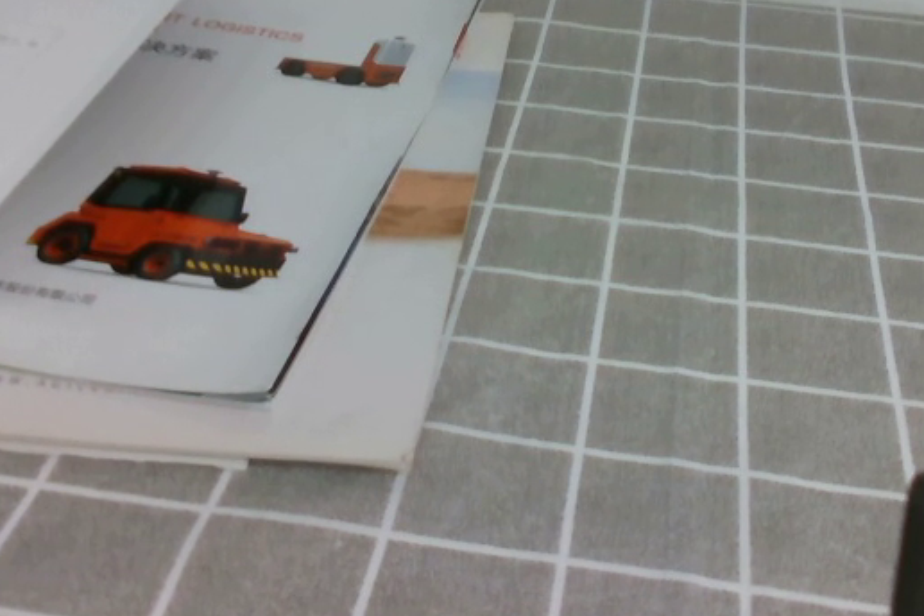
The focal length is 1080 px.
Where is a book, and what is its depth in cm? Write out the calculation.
Location: (221, 255)
Endpoints: (14, 155), (476, 174)
Span in pixels = √((476 - 14)² + (174 - 155)²) = 462 px
Real span ≈ 16.3 cm
Depth = focal length · real span / span in pixels = 1080 · 16.3 / 462 = 38.1 cm
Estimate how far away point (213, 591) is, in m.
0.276
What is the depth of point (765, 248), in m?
0.406
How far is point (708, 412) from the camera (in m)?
0.338
